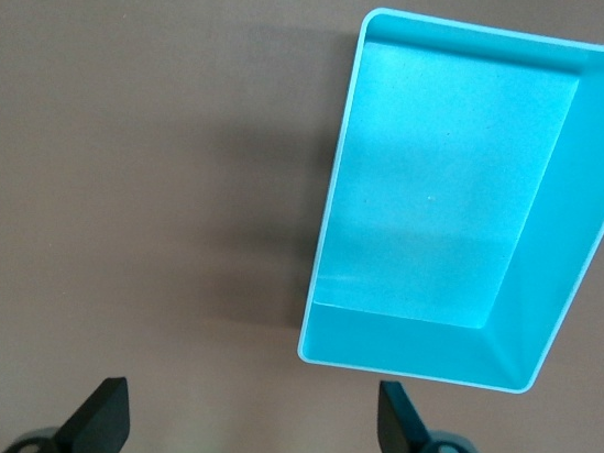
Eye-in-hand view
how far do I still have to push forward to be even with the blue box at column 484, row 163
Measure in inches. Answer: 11.7 inches
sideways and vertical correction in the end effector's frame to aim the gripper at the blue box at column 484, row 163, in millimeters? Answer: right by 225 millimeters, then up by 104 millimeters
